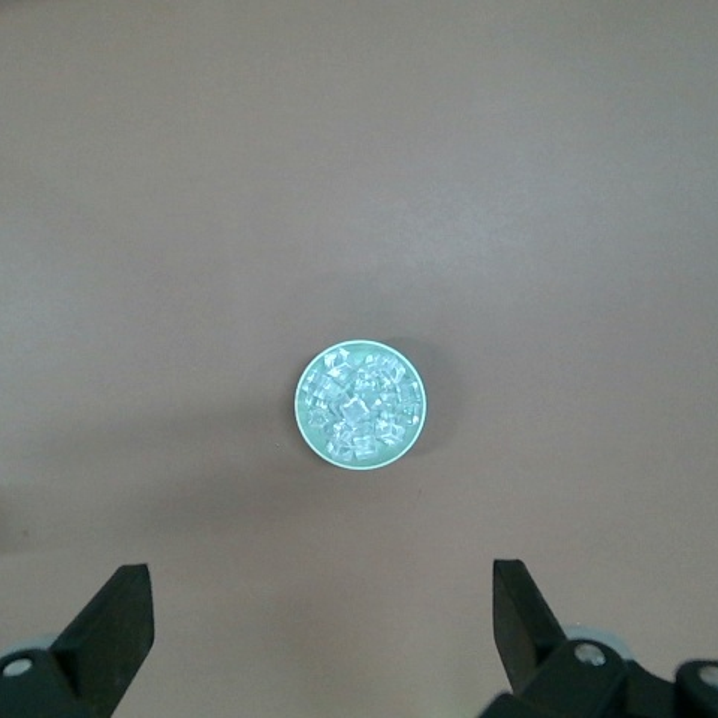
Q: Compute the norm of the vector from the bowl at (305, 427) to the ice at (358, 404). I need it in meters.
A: 0.059 meters or so.
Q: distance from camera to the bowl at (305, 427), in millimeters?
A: The camera is 602 millimeters from the bowl at (305, 427).
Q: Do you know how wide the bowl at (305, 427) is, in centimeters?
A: It measures about 13.6 centimeters.
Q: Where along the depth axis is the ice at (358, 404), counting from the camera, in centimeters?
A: About 60.9 centimeters from the camera.
